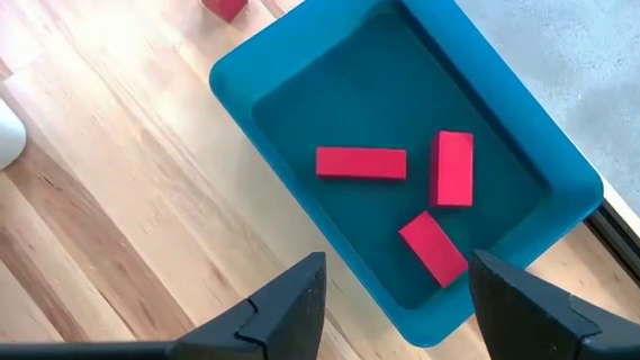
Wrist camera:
**Which side of the image centre has room free of the red block seen at x=423, y=235, left or right?**
Left

**Assuming grippers parked at each side edge of the image and the closer one picks things up, will the right gripper pick up the red block seen at x=423, y=235?**
Yes

